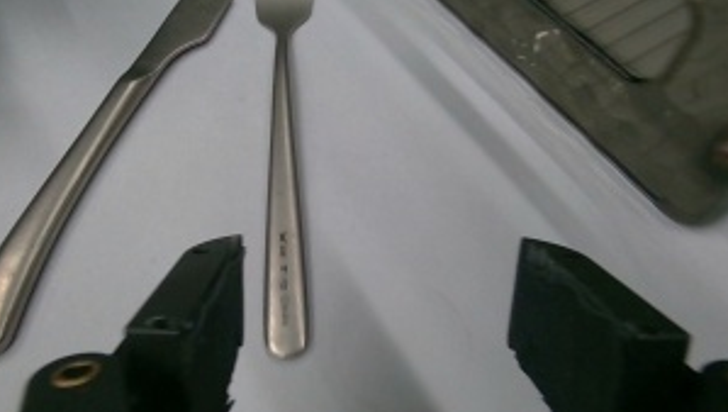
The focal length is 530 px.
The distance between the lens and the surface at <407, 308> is 6.1 inches.
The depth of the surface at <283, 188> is 7.0 inches.
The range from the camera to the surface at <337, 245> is 6.6 inches.
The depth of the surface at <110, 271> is 6.4 inches.
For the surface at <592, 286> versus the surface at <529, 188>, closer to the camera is the surface at <592, 286>.
